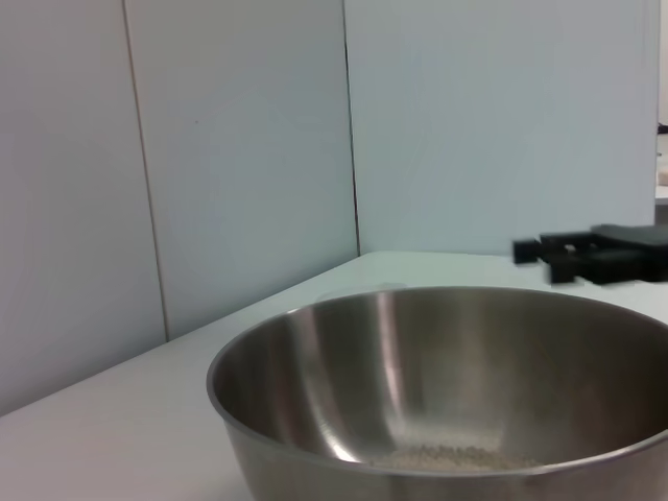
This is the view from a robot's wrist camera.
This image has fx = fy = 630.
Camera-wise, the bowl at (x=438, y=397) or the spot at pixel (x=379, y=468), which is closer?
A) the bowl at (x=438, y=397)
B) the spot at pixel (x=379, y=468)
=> B) the spot at pixel (x=379, y=468)
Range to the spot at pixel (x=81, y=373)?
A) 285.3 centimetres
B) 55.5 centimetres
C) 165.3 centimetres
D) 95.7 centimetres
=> B) 55.5 centimetres
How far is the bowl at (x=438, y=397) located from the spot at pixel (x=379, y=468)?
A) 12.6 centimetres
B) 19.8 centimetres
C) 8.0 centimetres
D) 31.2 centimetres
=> B) 19.8 centimetres
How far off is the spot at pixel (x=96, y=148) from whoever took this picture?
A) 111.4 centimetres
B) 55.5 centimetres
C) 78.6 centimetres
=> B) 55.5 centimetres
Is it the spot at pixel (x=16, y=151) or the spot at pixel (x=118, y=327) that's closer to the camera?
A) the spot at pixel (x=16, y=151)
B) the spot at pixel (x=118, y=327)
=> A) the spot at pixel (x=16, y=151)
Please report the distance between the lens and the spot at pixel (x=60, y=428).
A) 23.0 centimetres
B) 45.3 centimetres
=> B) 45.3 centimetres
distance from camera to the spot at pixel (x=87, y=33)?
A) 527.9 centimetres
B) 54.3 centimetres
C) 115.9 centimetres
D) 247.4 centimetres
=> B) 54.3 centimetres
